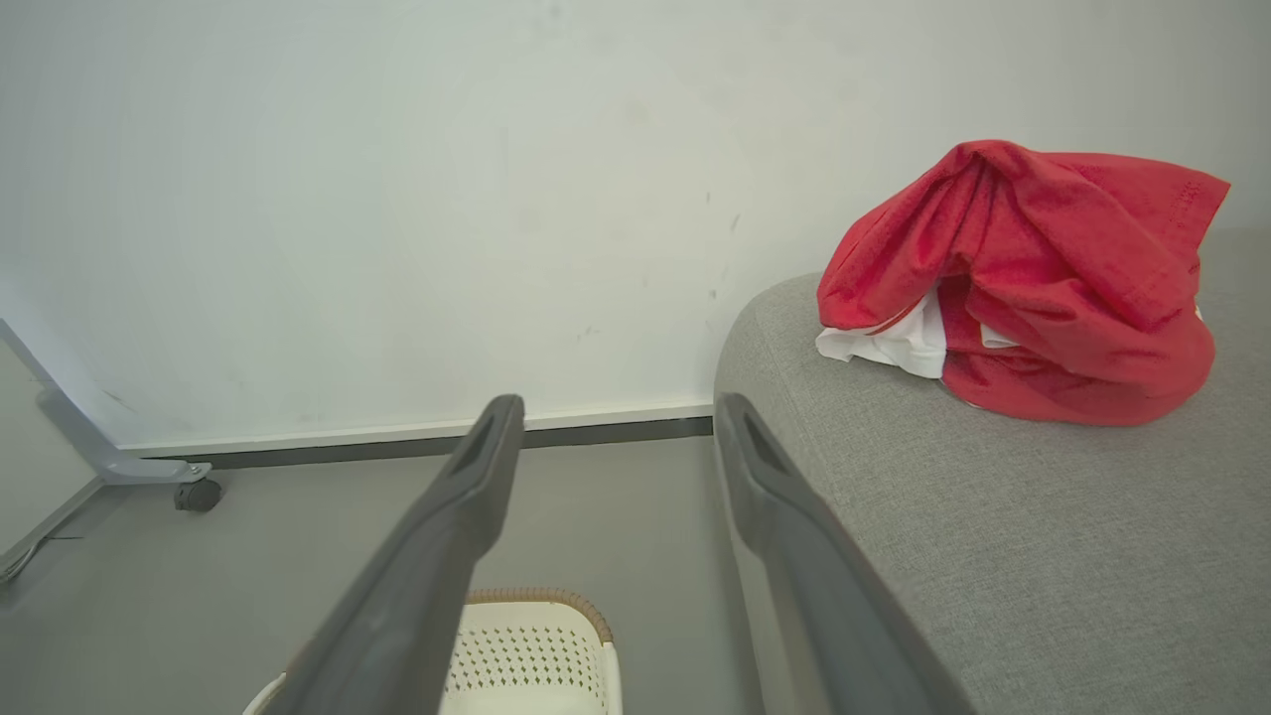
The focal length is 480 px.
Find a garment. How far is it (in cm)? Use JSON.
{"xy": [1035, 241], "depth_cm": 24.2}
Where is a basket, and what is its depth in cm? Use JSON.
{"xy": [536, 656], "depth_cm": 49.2}
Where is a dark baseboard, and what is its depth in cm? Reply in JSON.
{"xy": [695, 425], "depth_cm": 77.2}
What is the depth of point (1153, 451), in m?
0.232
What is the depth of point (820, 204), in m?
0.580
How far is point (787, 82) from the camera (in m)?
0.509
